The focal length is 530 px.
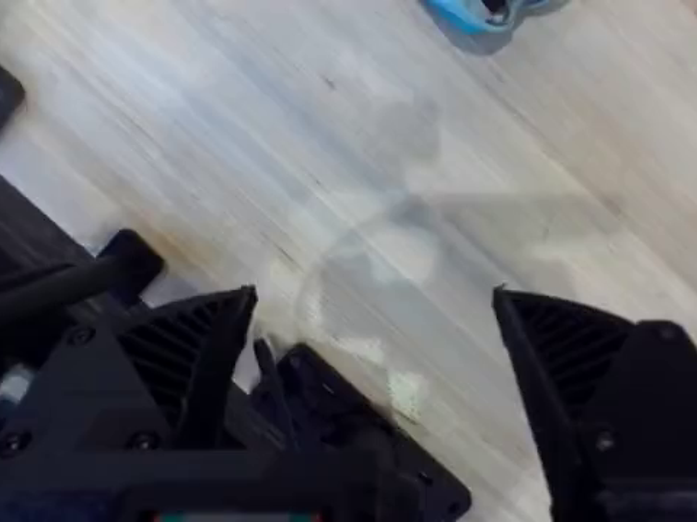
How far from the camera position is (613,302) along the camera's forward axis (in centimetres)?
41.1

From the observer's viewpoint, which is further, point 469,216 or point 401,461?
point 401,461

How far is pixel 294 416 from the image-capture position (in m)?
0.440

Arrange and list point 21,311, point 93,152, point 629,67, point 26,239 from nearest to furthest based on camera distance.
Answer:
point 21,311, point 629,67, point 93,152, point 26,239

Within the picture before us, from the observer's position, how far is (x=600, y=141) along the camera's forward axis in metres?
0.391

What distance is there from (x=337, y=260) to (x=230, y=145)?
125 millimetres

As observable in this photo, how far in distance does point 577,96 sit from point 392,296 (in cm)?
20.7

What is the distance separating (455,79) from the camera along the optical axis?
1.296 feet

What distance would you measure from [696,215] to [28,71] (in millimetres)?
534

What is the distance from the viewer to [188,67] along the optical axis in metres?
0.417

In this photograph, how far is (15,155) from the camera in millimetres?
448

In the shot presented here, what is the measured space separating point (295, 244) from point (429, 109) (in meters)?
0.149

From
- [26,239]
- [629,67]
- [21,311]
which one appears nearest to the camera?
[21,311]

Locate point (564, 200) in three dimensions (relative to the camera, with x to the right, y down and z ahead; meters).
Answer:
(0.166, -0.046, 0.402)

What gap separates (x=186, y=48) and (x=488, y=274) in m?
0.295

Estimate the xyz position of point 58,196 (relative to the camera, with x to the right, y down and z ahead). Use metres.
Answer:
(-0.240, -0.054, 0.449)

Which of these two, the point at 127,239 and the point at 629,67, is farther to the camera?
the point at 127,239

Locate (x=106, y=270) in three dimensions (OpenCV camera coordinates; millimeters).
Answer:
(-172, 7, 386)

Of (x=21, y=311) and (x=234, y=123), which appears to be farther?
(x=234, y=123)

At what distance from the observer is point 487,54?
38.9cm

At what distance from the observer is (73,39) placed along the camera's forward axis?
1.391 feet

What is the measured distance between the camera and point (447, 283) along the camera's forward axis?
424 mm

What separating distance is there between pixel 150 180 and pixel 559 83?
328mm
